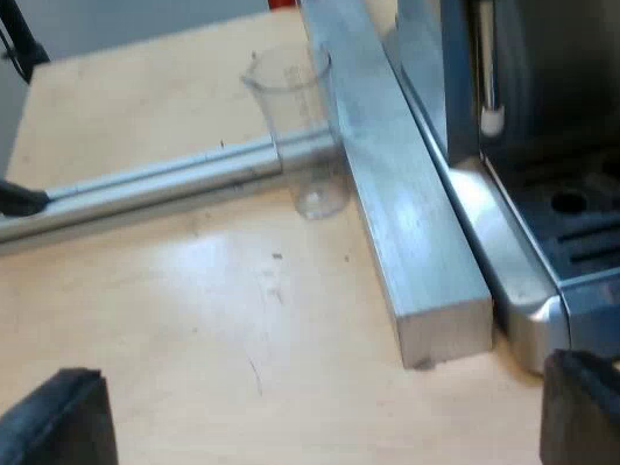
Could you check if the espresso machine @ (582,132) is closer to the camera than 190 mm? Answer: No
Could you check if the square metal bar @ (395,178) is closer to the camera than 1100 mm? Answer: Yes
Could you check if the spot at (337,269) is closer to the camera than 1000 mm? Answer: Yes
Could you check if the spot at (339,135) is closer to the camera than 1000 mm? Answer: Yes
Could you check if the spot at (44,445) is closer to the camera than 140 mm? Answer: Yes
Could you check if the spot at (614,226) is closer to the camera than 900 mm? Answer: Yes
